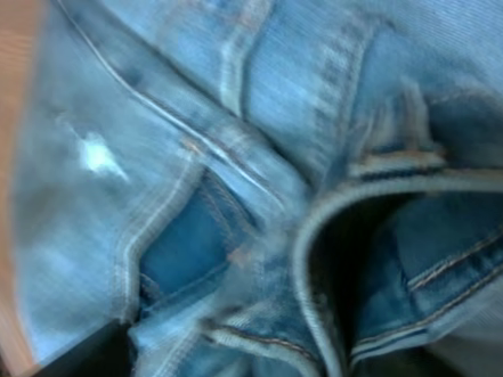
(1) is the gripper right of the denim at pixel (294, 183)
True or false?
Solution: false
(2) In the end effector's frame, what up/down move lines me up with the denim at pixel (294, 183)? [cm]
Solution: up 3
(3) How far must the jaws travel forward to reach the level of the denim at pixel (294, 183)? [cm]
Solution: 4
